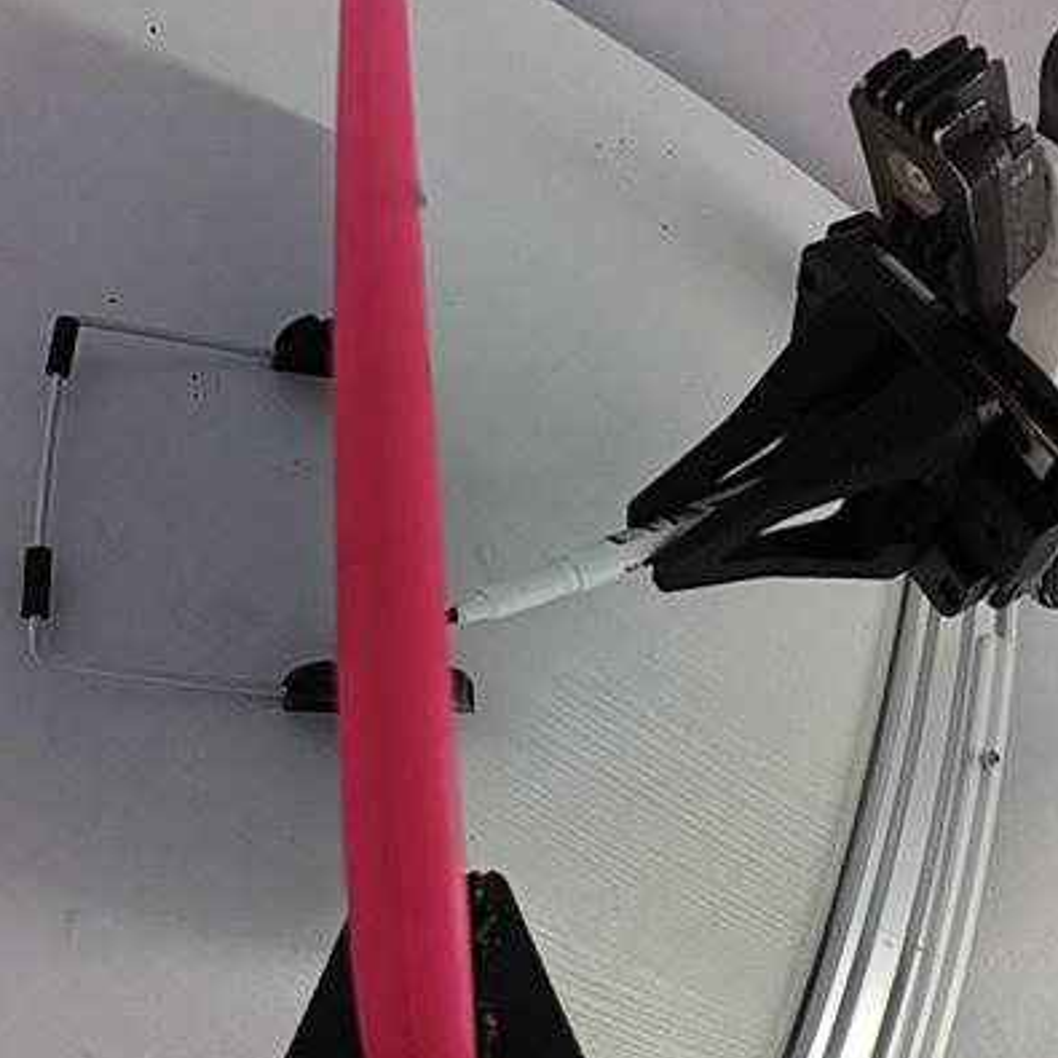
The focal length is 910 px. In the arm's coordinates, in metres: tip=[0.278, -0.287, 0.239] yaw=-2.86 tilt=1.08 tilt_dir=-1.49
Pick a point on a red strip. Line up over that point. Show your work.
Red strip: pixel (397, 684)
Going straight down, the gripper lands at: (212, 949)
Offset right in the image ≈ -0.021 m (measured in the arm's xy plane; from this camera angle, the point appears right of the landing spot)
Offset up in the image ≈ 0.009 m
Image right, in the arm's axes = (cos(yaw), sin(yaw)) = (cos(-2.86), sin(-2.86)) = (-0.961, -0.278)
Image up, in the arm's axes = (-sin(yaw), cos(yaw)) = (0.278, -0.961)
Move = offset right × image right + offset up × image up = -0.021 × (-0.961, -0.278) + 0.009 × (0.278, -0.961) = (0.023, -0.003) m
New position = tip + move = (0.278, -0.287) + (0.023, -0.003) = (0.301, -0.290) m
Length of the move = √(0.023² + (-0.003)²) = 0.023 m
Lined up to begin with (within 0.02 m)? 0.023 ≥ 0.02, so no
